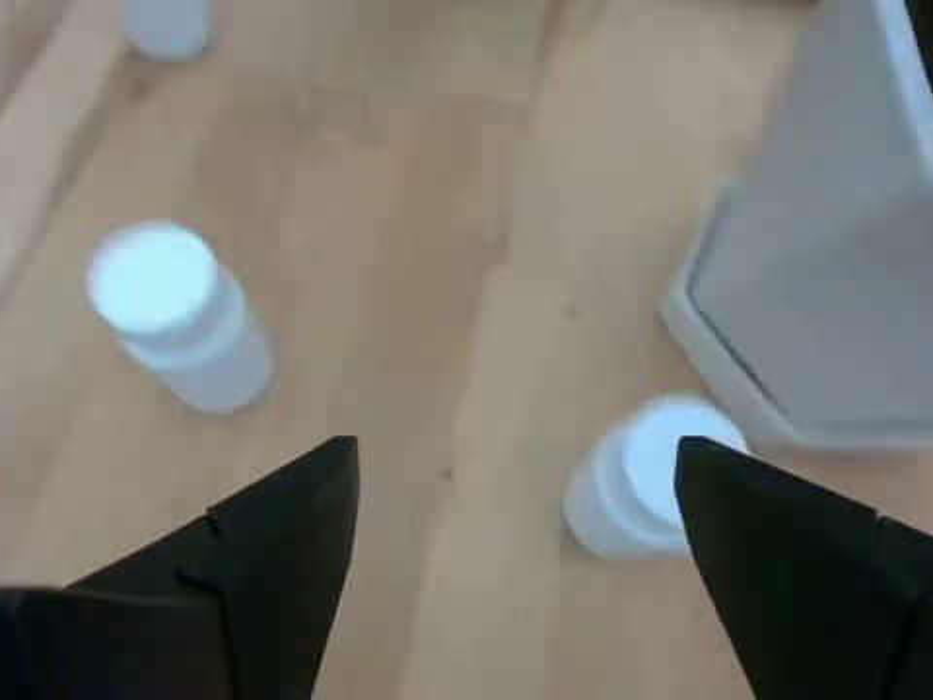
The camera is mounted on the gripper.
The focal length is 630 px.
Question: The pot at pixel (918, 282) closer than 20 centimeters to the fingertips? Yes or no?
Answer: Yes.

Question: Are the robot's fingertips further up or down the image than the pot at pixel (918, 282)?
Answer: Down.

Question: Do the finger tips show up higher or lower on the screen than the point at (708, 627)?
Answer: Higher.

